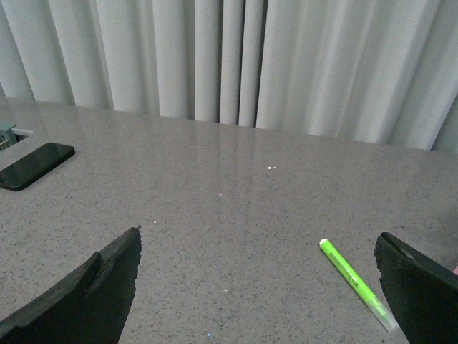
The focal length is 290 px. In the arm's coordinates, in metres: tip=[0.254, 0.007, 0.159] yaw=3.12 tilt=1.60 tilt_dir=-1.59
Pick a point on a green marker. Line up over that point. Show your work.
Green marker: pixel (376, 306)
Going straight down, the gripper lands: below the image
Error right in the image ~ 0.165 m
Error up in the image ~ 0.134 m
Image right, in the arm's axes = (cos(yaw), sin(yaw)) = (cos(3.12), sin(3.12)) = (-1.000, 0.022)
Image up, in the arm's axes = (-sin(yaw), cos(yaw)) = (-0.022, -1.000)
Move = error right * image right + error up * image up = 0.165 * (-1.000, 0.022) + 0.134 * (-0.022, -1.000) = (-0.168, -0.130) m
New position = tip + move = (0.254, 0.007) + (-0.168, -0.130) = (0.086, -0.123) m
Length of the move = sqrt((-0.168)**2 + (-0.130)**2) = 0.212 m
Lined up already (within 0.02 m)? 0.212 >= 0.02, so no
